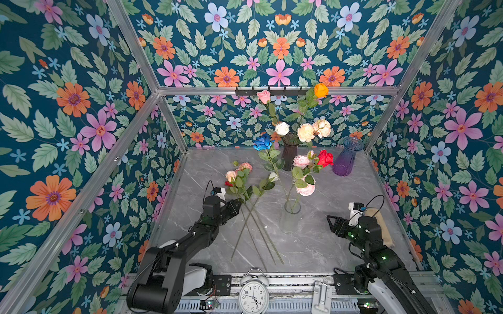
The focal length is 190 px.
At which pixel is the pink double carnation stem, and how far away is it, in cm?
(304, 183), 64.0 cm
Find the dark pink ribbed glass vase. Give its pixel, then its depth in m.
(289, 141), 0.930 m
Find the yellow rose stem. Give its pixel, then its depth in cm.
(321, 90), 86.1 cm
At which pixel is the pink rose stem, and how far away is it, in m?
(264, 96), 0.845 m
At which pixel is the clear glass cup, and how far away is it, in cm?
(292, 209), 79.2 cm
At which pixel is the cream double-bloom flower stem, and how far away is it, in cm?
(306, 132), 77.6 cm
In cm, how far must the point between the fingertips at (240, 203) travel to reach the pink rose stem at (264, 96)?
49.7
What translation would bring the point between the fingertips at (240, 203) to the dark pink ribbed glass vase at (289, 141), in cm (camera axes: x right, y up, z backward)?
23.3, 29.3, -3.4
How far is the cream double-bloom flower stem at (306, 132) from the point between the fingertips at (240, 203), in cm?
43.7
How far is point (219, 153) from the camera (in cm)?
119.9
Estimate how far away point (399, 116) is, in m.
0.97
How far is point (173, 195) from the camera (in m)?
1.03
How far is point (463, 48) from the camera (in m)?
0.66
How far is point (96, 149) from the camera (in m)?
0.64
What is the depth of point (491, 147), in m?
0.58
